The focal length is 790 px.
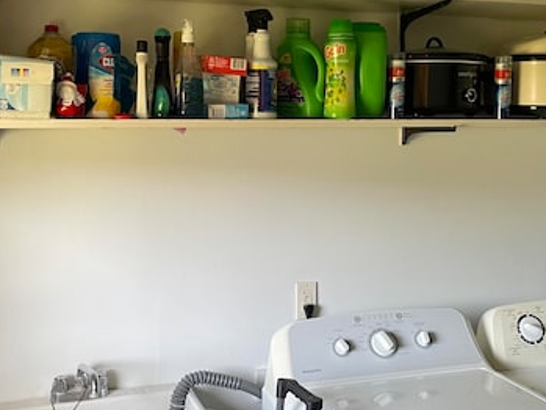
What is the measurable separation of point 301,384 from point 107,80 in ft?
2.80

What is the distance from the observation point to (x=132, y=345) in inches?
81.0

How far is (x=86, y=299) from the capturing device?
2.01 metres

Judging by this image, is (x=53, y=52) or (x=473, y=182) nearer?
(x=53, y=52)

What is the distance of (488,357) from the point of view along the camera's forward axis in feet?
7.09

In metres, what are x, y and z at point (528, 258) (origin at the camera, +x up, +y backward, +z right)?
(-0.17, -2.37, 0.78)

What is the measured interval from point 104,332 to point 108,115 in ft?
1.95

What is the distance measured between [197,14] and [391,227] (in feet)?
2.62

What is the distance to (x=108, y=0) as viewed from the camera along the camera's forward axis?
1957mm

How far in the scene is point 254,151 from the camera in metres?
2.10

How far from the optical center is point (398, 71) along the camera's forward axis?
6.32 feet

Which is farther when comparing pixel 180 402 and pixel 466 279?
pixel 466 279

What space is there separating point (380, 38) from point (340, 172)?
41cm

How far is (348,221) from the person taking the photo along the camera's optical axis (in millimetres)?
2198

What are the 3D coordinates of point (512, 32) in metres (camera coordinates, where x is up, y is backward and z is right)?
(0.52, -2.31, 0.72)

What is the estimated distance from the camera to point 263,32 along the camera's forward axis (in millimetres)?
1848

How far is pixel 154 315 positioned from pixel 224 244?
0.82 feet

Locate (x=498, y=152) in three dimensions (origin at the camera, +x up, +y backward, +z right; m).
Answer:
(0.16, -2.32, 0.68)

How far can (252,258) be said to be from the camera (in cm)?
213

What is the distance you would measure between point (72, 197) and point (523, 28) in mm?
1399

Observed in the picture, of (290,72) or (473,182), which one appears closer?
(290,72)
